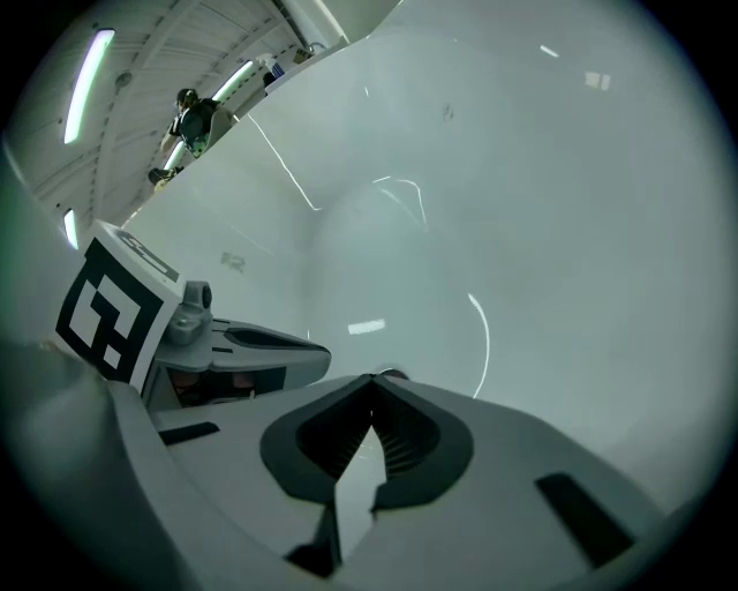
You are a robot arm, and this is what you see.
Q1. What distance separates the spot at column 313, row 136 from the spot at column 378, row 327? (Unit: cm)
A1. 72.9 cm.

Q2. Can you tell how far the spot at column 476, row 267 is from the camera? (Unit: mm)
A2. 240 mm.

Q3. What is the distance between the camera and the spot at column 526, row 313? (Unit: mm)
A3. 178 mm.

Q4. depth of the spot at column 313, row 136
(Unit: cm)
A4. 51.5 cm.

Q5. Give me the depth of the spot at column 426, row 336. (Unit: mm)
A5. 258 mm.

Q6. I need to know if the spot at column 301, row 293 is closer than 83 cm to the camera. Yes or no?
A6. Yes.

